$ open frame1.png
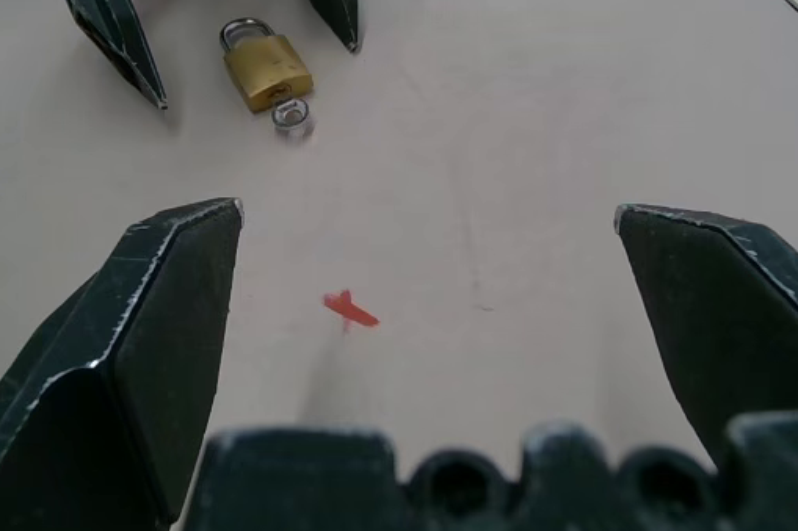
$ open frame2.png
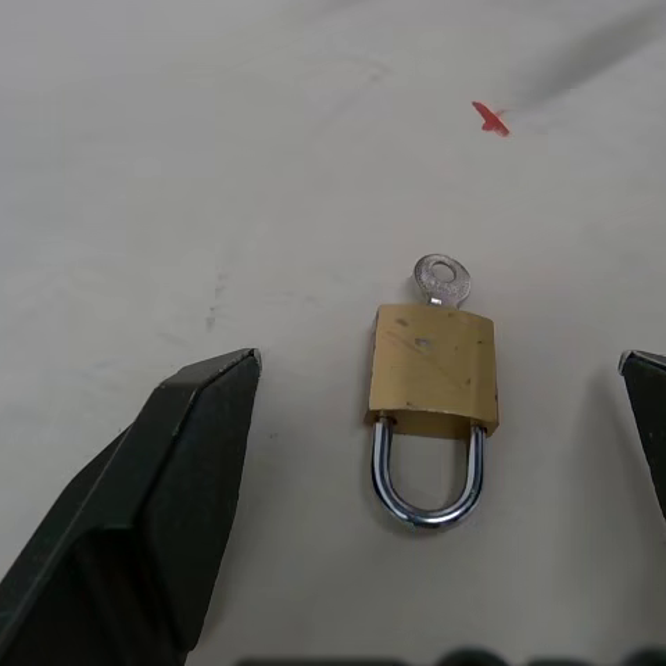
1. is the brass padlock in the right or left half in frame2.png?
Right
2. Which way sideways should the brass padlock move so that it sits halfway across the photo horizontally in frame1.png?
Right
